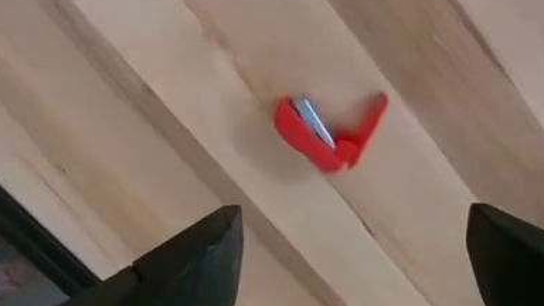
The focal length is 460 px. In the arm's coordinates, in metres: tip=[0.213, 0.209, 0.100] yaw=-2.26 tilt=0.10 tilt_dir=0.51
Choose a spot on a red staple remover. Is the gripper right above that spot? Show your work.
Red staple remover: pixel (308, 136)
Going straight down, the gripper lands at: (362, 110)
Error right in the image ≈ -0.023 m
Error up in the image ≈ -0.008 m
Image right, in the arm's axes = (cos(yaw), sin(yaw)) = (cos(-2.26), sin(-2.26)) = (-0.636, -0.772)
Image up, in the arm's axes = (-sin(yaw), cos(yaw)) = (0.772, -0.636)
Move = error right · image right + error up · image up = -0.023 · (-0.636, -0.772) + (-0.008) · (0.772, -0.636) = (0.008, 0.023) m
New position = tip + move = (0.213, 0.209) + (0.008, 0.023) = (0.221, 0.232) m
Length of the move = √(0.008² + 0.023²) = 0.024 m
Lined up (within 0.02 m)? 0.024 ≥ 0.02, so no
